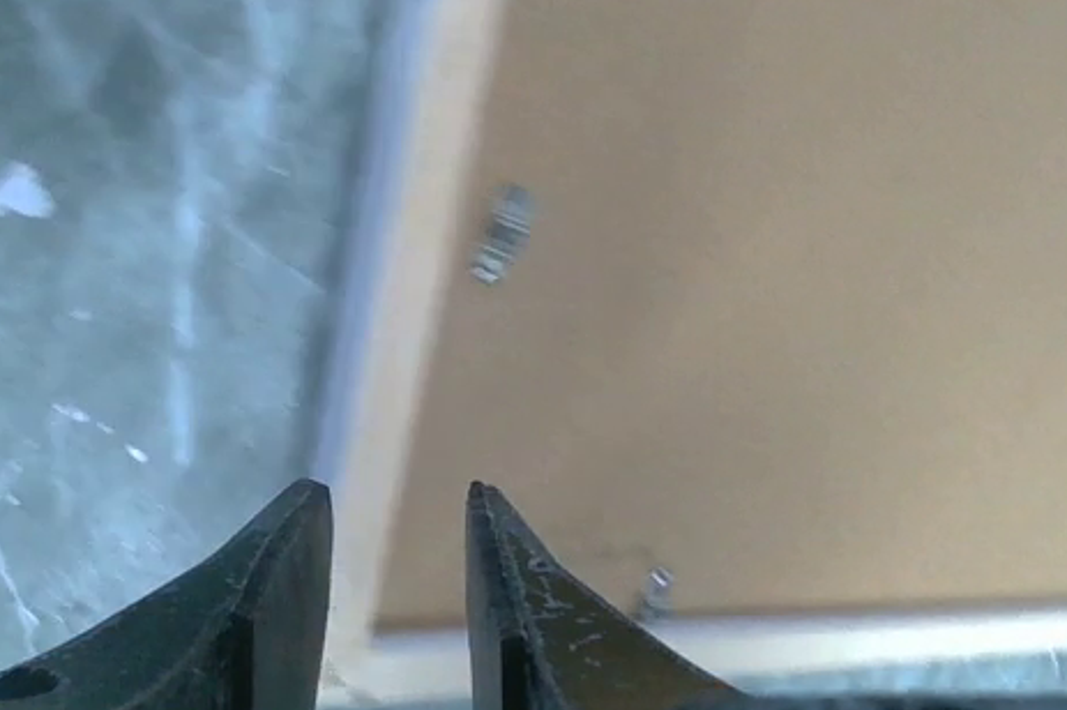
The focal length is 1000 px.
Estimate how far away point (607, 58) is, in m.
0.224
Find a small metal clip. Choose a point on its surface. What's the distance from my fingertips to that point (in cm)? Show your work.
Where the fingertips would meet: at (394, 499), depth ≈ 14.9 cm
Small metal clip: at (508, 227), depth ≈ 23.0 cm
Ahead = object depth − fingertip depth = 23.0 − 14.9 = 8.1 cm
Right of the fingertips ≈ 2.3 cm
Down from the fingertips ≈ -5.3 cm
Total distance = √(ahead² + right² + down²) = √(8.1² + 2.3² + (-5.3)²) = 9.9 cm
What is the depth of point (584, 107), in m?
0.226
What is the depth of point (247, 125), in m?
0.208
